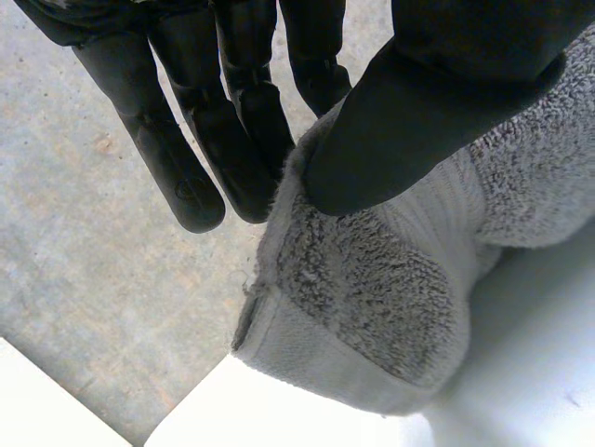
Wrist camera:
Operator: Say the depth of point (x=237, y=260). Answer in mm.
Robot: Depth: 665 millimeters.
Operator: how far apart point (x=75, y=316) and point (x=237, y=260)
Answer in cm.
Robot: Roughly 28 centimeters in a straight line.
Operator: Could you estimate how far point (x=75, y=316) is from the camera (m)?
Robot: The depth is 0.60 meters.
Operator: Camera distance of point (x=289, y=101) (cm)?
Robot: The camera is 69 centimeters from point (x=289, y=101).
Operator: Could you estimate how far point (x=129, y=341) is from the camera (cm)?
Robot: Maybe 62 centimeters.
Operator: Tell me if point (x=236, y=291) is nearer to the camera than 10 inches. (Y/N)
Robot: N
